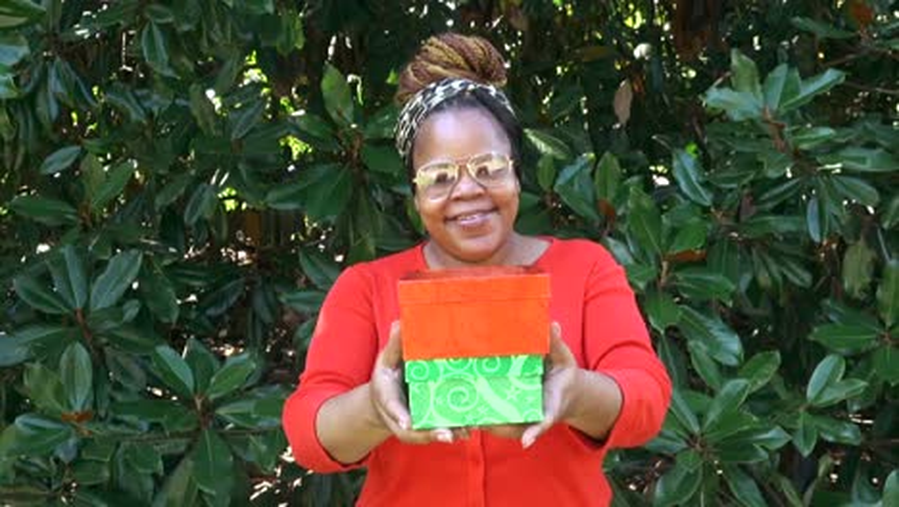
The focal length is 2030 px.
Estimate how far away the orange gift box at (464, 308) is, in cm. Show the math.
Opposite edges: (399, 313), (549, 309)
True size ≈ 17.4 cm
Apparent size = √((549 − 399)² + (313 − 309)²) = 150 px
Depth = focal length × true size / apparent size = 2030 × 17.4 / 150 = 235.5 cm
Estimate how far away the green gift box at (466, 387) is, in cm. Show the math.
Opposite edges: (406, 395), (543, 389)
True size ≈ 15.9 cm
Apparent size = √((543 − 406)² + (395 − 389)²) = 137 px
Depth = focal length × true size / apparent size = 2030 × 15.9 / 137 = 235.6 cm
